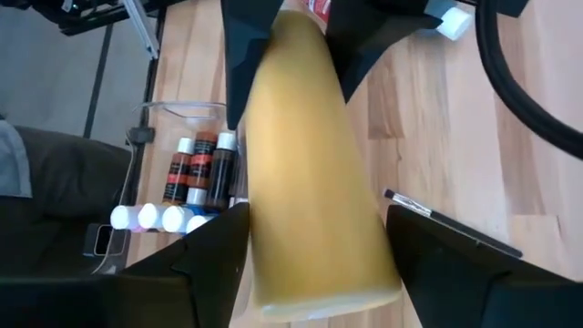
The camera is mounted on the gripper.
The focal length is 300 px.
Prompt: Is the white cap seen at (456, 18) to the gripper's left or to its right?
Response: Right.

Prompt: Is the bottle seen at (223, 155) to the gripper's left or to its right?
Response: Left.

